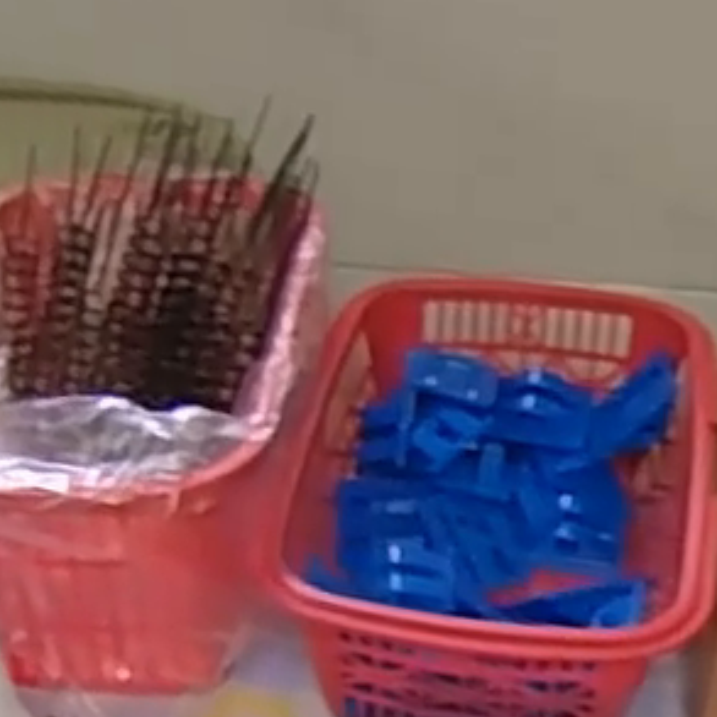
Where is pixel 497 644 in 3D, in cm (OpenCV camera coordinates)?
(4.5, 9.2, 48.5)

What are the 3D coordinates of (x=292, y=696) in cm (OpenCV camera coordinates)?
(-2.4, 12.2, 53.9)

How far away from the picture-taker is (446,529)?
58.3cm

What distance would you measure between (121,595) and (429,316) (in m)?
0.205

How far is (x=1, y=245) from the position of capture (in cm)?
63.0

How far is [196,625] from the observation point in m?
0.512

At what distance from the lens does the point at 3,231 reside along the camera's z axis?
0.632 metres

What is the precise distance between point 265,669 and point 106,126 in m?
0.253

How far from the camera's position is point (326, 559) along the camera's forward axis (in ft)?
1.825

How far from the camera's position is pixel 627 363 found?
0.639 meters

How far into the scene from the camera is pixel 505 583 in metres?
0.586

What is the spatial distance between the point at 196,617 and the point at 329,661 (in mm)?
47

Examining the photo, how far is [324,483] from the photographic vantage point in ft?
1.850

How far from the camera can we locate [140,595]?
0.504 meters

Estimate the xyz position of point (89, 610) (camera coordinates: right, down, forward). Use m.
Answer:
(-0.093, 0.087, 0.512)
